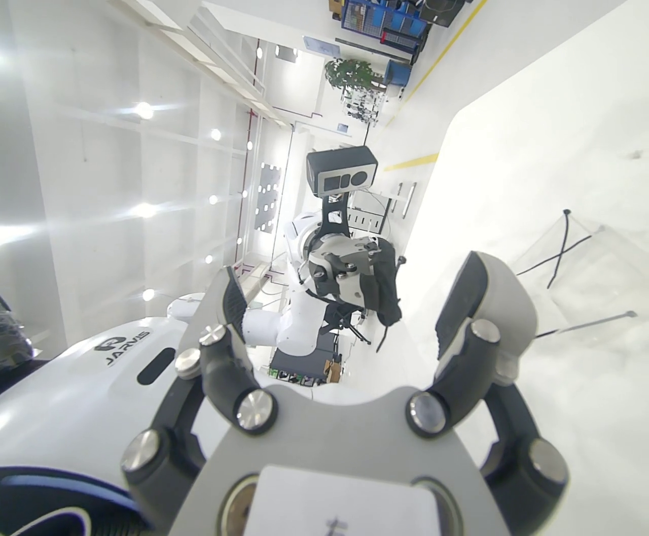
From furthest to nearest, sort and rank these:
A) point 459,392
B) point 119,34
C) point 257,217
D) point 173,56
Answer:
point 257,217 → point 173,56 → point 119,34 → point 459,392

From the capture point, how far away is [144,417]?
0.30 m

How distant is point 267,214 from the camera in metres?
7.46

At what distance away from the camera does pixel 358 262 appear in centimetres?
20.3

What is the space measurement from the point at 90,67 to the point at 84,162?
127.1cm

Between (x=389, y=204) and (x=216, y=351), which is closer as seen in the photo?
(x=216, y=351)

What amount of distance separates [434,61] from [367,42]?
63.99 inches

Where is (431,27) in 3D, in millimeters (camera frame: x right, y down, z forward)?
(1507, -3834, 3885)

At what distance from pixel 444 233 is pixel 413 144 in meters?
3.24

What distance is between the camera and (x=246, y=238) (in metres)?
7.52

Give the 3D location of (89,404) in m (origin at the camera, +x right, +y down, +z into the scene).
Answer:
(-0.319, 0.192, 0.282)

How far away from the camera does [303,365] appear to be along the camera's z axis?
4701mm

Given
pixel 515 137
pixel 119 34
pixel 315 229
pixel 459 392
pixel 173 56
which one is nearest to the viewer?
pixel 459 392

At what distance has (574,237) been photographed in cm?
25.0

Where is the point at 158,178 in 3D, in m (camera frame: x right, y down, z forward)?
(-3.571, -1.392, 4.342)

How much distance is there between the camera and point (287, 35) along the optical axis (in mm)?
4333

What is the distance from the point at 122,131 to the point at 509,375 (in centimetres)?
541.3

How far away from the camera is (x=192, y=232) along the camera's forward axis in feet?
17.93

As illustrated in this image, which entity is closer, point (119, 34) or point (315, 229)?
point (315, 229)

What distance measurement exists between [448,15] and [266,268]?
729.6 cm

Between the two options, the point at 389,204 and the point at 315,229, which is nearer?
the point at 315,229

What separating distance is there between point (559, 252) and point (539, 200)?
8.3cm

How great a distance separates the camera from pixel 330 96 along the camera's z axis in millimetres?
6283
